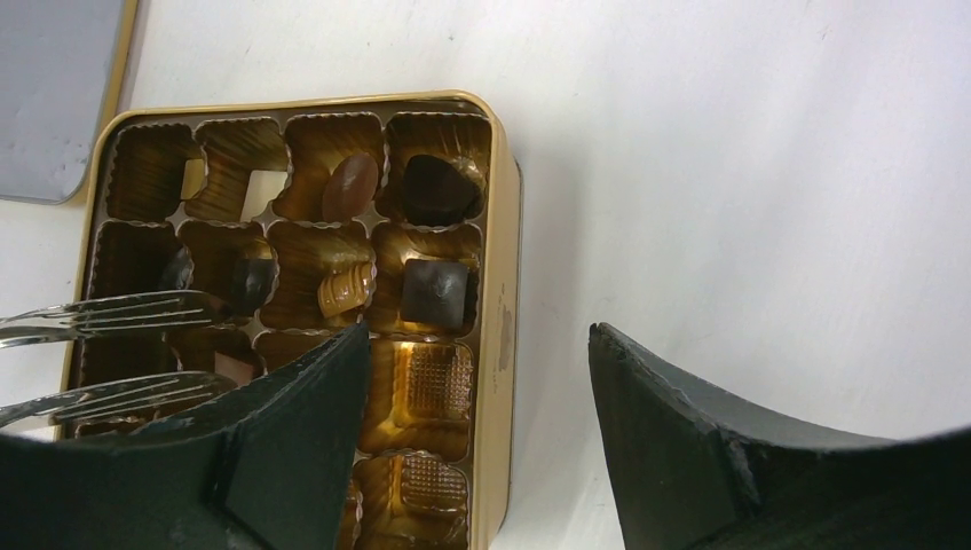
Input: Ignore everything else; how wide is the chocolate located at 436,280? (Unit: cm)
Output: My estimate is 2.6 cm.
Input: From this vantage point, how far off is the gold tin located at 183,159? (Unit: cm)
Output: Around 22.6 cm.
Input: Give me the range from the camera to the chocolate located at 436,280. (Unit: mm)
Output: It's roughly 197 mm from the lens.
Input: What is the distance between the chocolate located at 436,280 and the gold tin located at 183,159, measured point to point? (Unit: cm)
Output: The distance is about 13.5 cm.
